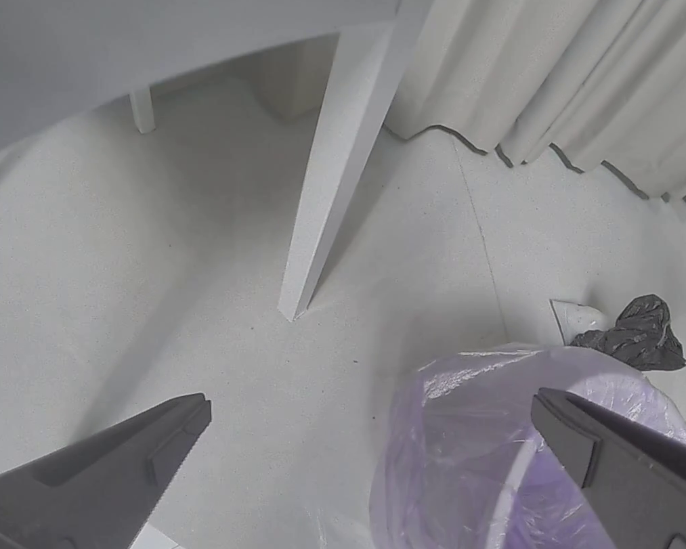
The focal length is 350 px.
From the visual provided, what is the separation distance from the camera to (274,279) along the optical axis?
0.42 metres

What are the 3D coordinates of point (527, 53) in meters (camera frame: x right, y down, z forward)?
(0.282, -0.330, 0.423)

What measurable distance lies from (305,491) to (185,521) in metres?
0.12

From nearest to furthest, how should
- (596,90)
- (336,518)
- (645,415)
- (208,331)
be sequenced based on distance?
(645,415) < (336,518) < (208,331) < (596,90)

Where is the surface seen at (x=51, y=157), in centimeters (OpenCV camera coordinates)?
(-44.3, -16.1, 41.6)

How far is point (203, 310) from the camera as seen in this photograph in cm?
38.5

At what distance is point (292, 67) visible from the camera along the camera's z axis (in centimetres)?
46.2

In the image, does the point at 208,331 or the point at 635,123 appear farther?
the point at 635,123

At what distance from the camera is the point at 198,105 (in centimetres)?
52.5

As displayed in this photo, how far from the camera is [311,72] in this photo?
0.50 m

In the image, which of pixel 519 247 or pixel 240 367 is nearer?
pixel 240 367

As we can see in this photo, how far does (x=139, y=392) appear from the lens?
0.33 metres

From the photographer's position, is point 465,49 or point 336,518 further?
point 465,49

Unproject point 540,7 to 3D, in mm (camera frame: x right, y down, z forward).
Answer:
(283, -375, 363)

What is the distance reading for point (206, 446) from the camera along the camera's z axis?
1.062 ft

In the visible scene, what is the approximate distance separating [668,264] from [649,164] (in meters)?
0.25

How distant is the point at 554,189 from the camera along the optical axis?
2.099 feet

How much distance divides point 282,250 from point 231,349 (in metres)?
0.14

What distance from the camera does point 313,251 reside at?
0.27 metres

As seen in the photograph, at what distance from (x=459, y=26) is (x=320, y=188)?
37.7 centimetres

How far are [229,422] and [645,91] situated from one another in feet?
2.85

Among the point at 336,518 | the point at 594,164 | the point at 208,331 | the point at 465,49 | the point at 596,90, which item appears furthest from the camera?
the point at 594,164

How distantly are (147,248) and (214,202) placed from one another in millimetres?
111
